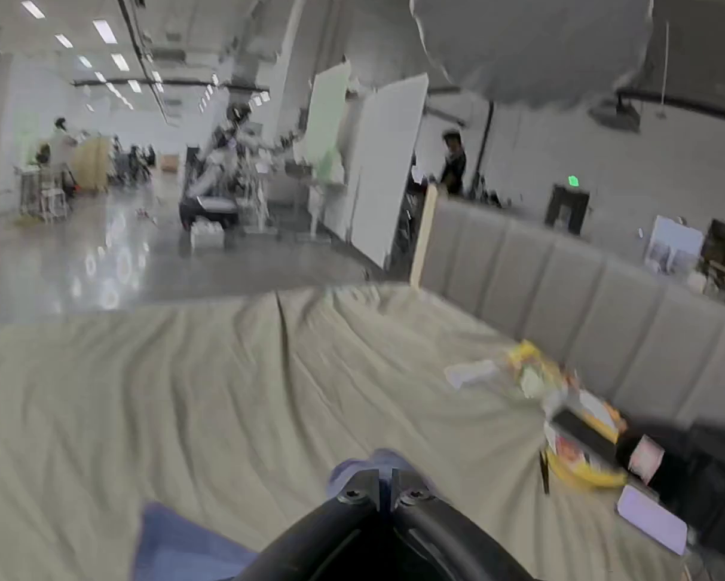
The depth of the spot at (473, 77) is 1070 mm.
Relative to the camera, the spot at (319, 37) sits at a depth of 4945 mm.
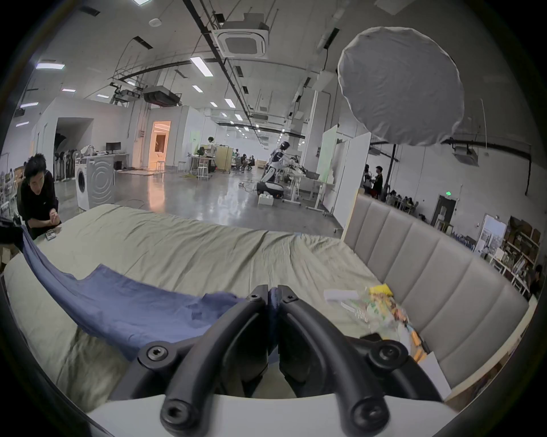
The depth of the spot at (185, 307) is 381 mm.
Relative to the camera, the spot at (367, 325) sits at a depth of 410 mm.
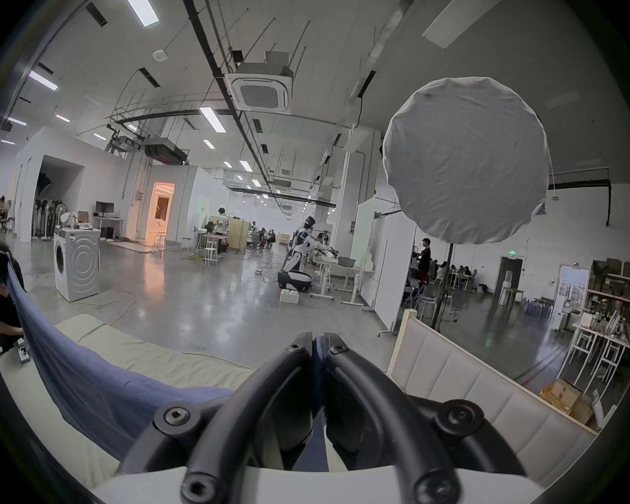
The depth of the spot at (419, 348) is 755 mm.
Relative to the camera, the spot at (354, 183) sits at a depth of 5794 mm.
